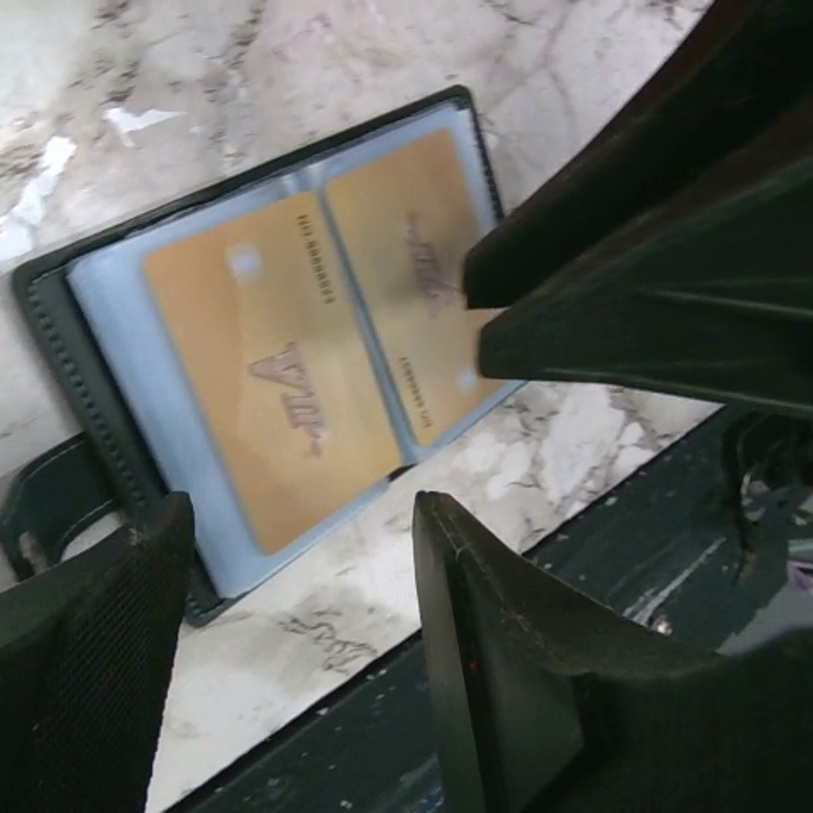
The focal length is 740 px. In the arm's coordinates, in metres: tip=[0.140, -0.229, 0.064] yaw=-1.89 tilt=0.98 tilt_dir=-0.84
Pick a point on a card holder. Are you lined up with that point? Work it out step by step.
Card holder: at (95, 475)
Spot straight below the gripper: (201, 478)
Offset right in the image: about -0.024 m
Offset up in the image: about 0.003 m
Image right, in the arm's axes = (cos(yaw), sin(yaw)) = (cos(-1.89), sin(-1.89)) = (-0.314, -0.949)
Image up, in the arm's axes = (-sin(yaw), cos(yaw)) = (0.949, -0.314)
Move = offset right * image right + offset up * image up = -0.024 * (-0.314, -0.949) + 0.003 * (0.949, -0.314) = (0.010, 0.022) m
Target = tip + move = (0.140, -0.229) + (0.010, 0.022) = (0.150, -0.207) m
Length of the move = sqrt(0.010^2 + 0.022^2) = 0.024 m
Lined up (within 0.02 m)? 0.024 >= 0.02, so no
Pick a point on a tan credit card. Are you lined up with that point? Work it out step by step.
Tan credit card: at (249, 288)
Spot straight below the gripper: (201, 478)
Offset right in the image: about 0.014 m
Offset up in the image: about 0.048 m
Image right, in the arm's axes = (cos(yaw), sin(yaw)) = (cos(-1.89), sin(-1.89)) = (-0.314, -0.949)
Image up, in the arm's axes = (-sin(yaw), cos(yaw)) = (0.949, -0.314)
Move = offset right * image right + offset up * image up = 0.014 * (-0.314, -0.949) + 0.048 * (0.949, -0.314) = (0.041, -0.028) m
Target = tip + move = (0.140, -0.229) + (0.041, -0.028) = (0.181, -0.257) m
Length of the move = sqrt(0.041^2 + (-0.028)^2) = 0.050 m
Lined up (within 0.02 m)? 0.050 >= 0.02, so no
